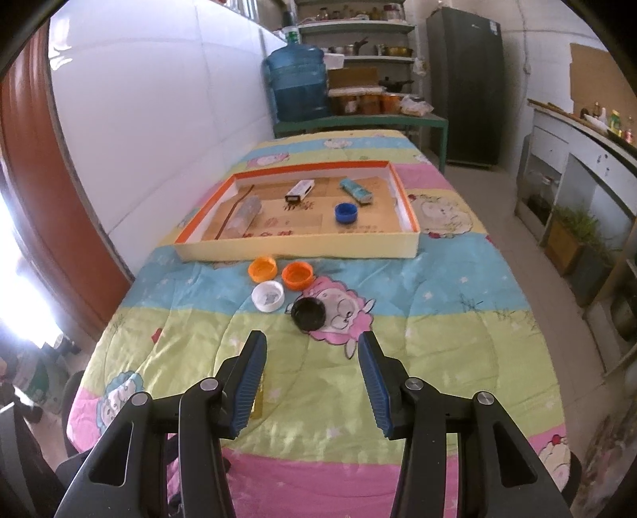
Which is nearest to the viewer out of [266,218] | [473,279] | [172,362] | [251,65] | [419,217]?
[172,362]

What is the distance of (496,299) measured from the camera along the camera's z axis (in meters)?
0.198

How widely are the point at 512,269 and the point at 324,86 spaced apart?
4.016ft

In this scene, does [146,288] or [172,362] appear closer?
[172,362]

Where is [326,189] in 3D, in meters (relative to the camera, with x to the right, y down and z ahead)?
(0.020, -0.137, 0.391)

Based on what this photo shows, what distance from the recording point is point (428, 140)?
193.7 cm

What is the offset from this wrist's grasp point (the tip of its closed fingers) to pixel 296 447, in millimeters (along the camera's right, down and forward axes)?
(-13, 83, 8)

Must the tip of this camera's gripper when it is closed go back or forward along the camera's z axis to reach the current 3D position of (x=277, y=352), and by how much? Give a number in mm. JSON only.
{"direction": "forward", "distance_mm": 66}

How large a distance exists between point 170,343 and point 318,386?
0.154 metres

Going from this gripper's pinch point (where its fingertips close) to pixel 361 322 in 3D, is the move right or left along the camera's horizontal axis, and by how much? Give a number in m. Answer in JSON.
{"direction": "right", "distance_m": 0.039}

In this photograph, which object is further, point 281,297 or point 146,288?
point 146,288

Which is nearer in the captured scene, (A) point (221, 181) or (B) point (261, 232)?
(B) point (261, 232)

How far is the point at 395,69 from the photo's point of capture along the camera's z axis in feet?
5.184

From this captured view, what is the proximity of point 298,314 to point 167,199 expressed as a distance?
35.2cm

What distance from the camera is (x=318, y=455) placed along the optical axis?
13.1cm

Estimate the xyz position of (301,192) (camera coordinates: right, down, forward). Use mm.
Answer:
(-19, -121, 358)

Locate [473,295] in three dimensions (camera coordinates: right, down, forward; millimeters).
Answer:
(159, 23, 207)

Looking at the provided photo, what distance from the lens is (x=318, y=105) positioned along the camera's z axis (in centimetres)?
94.3

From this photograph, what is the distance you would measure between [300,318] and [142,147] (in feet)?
1.261

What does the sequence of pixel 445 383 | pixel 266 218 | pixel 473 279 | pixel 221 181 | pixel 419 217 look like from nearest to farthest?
pixel 445 383 < pixel 473 279 < pixel 419 217 < pixel 266 218 < pixel 221 181

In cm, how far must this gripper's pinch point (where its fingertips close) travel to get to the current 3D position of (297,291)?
11.6

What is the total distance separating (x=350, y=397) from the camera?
161mm

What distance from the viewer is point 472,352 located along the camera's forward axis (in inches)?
6.52

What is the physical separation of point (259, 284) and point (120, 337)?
0.190m

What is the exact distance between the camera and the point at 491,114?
4.411 feet

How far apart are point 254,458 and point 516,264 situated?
1.281m

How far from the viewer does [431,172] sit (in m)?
0.425
